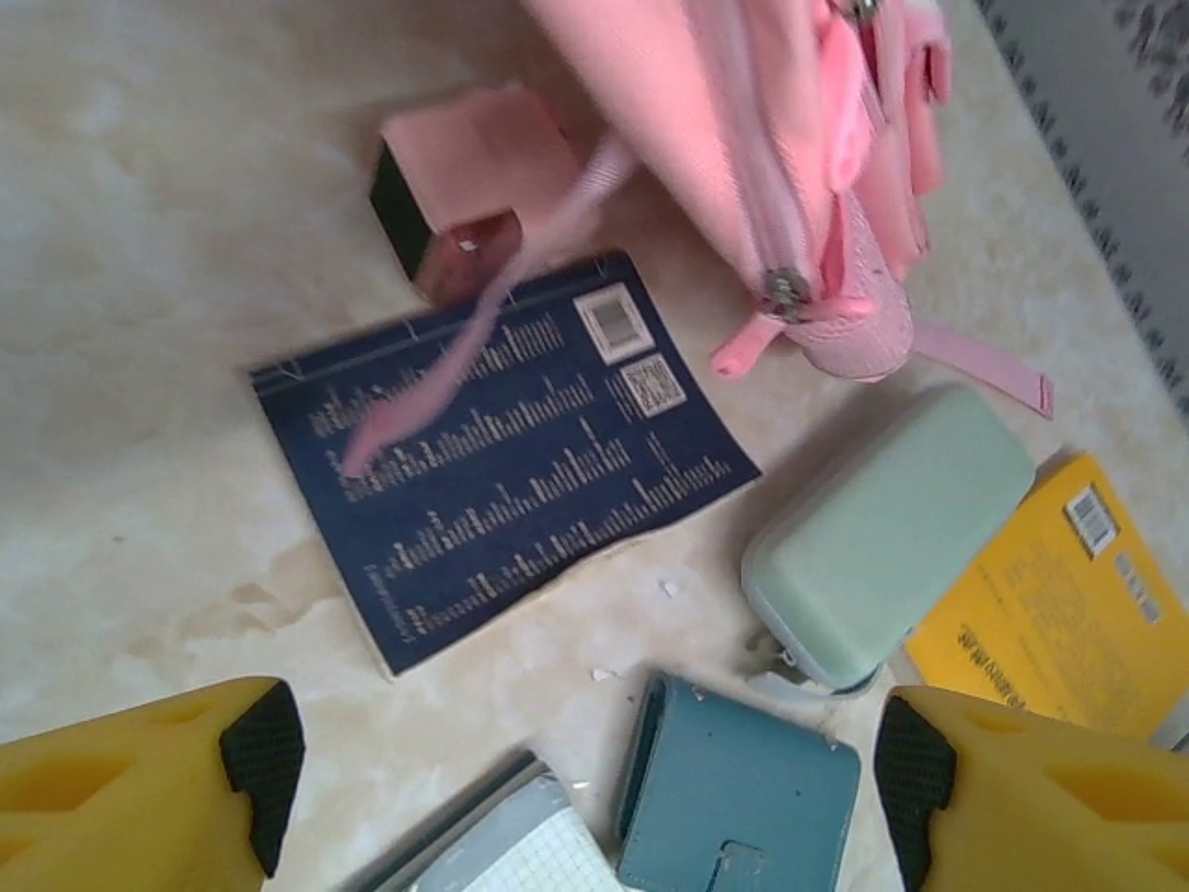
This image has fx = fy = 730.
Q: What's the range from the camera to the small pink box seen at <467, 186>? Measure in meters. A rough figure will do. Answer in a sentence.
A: The small pink box seen at <467, 186> sits 0.28 meters from the camera.
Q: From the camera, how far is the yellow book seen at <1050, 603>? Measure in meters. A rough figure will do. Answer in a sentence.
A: In camera coordinates, the yellow book seen at <1050, 603> has a depth of 0.40 meters.
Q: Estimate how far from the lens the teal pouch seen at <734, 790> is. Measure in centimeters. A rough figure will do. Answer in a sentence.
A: From the lens, the teal pouch seen at <734, 790> is about 30 centimeters away.
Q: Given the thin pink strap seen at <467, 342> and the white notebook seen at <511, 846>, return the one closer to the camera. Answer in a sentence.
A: Comparing how far the thin pink strap seen at <467, 342> and the white notebook seen at <511, 846> are from the camera, the nearer is the white notebook.
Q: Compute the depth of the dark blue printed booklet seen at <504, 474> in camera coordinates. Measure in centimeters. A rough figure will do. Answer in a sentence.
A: The dark blue printed booklet seen at <504, 474> has a depth from the camera of 30 centimeters.
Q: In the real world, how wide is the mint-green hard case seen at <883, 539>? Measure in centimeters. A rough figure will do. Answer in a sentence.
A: To fit around the mint-green hard case seen at <883, 539>, the fingers should spread 8 centimeters.
